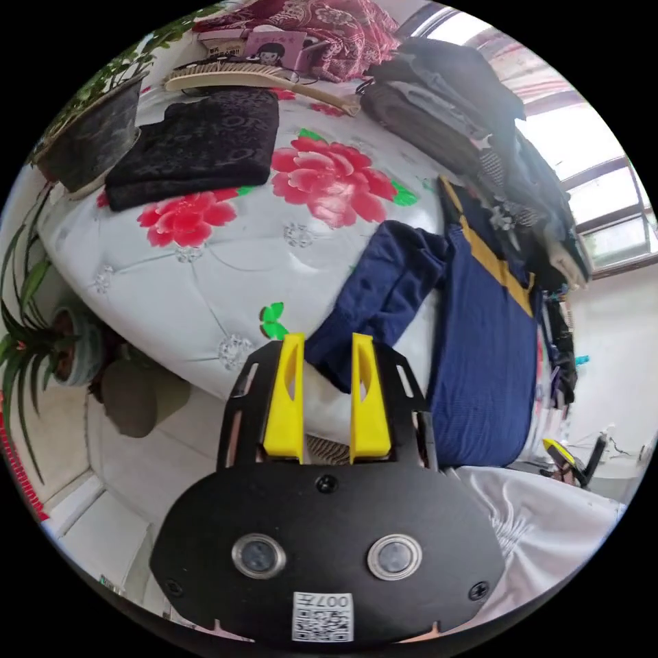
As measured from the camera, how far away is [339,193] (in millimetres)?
202

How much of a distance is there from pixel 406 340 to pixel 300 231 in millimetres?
162

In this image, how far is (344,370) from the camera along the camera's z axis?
163 millimetres

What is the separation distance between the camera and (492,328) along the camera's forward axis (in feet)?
0.881

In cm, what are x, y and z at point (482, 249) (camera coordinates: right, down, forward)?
(30.8, -17.2, 29.7)

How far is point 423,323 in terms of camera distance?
21.6 centimetres

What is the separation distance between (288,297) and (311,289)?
23 millimetres

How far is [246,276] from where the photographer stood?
0.513 feet

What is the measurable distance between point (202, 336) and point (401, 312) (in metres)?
0.192

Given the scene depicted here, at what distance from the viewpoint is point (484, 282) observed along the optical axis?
27.5 centimetres

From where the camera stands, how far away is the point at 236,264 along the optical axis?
6.10 inches

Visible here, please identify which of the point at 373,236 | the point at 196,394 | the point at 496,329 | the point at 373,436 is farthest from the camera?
the point at 196,394

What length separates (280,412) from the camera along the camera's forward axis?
72mm

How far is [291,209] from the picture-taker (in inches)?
7.11

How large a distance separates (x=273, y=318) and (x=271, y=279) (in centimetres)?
3.6

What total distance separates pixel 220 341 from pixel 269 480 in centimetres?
12.7

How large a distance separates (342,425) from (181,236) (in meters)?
0.242

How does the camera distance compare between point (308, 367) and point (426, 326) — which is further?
point (426, 326)

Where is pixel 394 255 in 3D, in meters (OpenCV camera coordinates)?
(0.074, -0.092, 0.208)

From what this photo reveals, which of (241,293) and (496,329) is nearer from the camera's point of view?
(241,293)

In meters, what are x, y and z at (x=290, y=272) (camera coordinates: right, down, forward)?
(-0.038, -0.057, 0.170)

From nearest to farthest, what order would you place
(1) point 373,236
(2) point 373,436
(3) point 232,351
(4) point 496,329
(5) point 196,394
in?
(2) point 373,436 → (3) point 232,351 → (1) point 373,236 → (4) point 496,329 → (5) point 196,394

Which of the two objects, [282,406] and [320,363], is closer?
[282,406]
